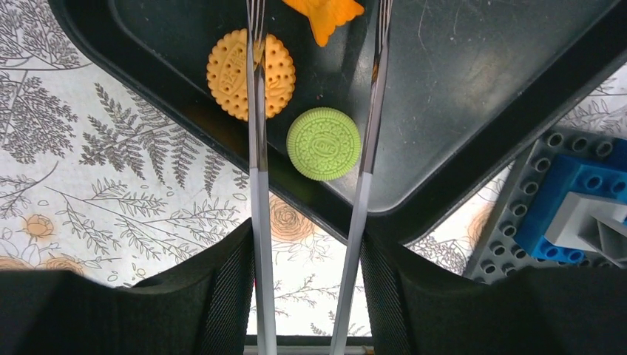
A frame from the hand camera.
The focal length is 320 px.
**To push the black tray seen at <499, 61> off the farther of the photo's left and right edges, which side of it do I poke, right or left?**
right

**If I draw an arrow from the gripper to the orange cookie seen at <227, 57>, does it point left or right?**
left

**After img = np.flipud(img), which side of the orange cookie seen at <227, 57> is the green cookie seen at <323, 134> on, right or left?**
right

